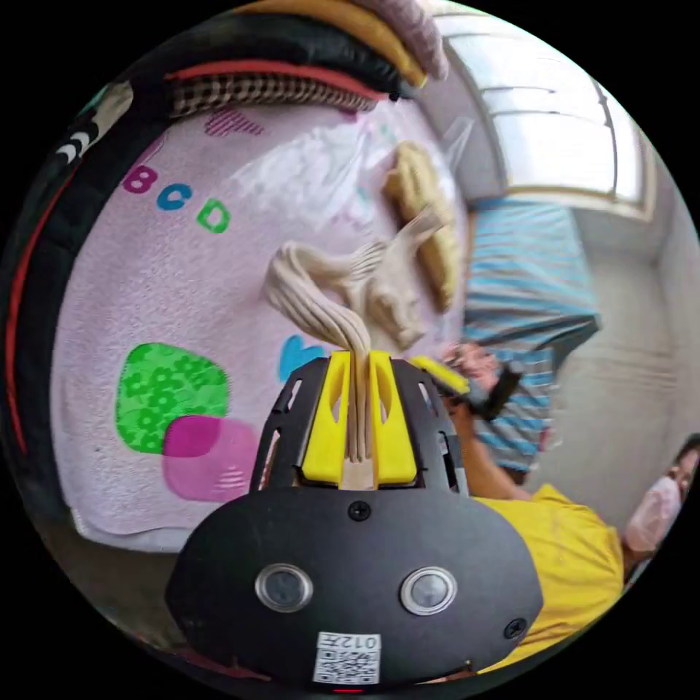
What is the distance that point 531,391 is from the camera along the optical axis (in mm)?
1002

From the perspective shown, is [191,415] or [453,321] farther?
[453,321]

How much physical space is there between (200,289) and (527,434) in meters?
1.58

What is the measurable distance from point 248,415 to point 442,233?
2.544 feet

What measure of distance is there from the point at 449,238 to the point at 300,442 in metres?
0.90

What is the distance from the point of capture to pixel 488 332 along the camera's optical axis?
1.25 metres

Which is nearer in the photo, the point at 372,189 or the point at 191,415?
the point at 191,415

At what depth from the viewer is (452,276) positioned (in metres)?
0.74

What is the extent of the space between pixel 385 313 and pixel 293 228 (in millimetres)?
273

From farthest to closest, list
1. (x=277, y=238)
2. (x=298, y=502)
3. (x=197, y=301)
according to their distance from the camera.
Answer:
1. (x=277, y=238)
2. (x=197, y=301)
3. (x=298, y=502)

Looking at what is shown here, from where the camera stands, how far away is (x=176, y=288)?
0.549 feet

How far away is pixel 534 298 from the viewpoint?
3.340ft

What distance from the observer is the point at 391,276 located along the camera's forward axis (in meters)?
0.50

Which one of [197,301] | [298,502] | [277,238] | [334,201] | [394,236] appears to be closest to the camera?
[298,502]

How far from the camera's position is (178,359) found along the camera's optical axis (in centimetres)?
18.2

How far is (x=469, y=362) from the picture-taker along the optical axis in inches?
39.31

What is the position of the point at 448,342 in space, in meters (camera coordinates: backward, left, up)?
(-1.108, -0.551, 0.078)

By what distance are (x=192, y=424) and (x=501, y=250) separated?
75.68 inches

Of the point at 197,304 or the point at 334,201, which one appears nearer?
the point at 197,304

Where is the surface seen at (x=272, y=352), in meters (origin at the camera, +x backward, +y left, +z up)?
(-0.284, 0.117, 0.005)

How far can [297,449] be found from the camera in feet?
0.22

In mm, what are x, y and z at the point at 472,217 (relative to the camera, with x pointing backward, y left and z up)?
(-1477, -1128, 1298)

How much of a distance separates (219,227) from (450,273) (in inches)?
30.61
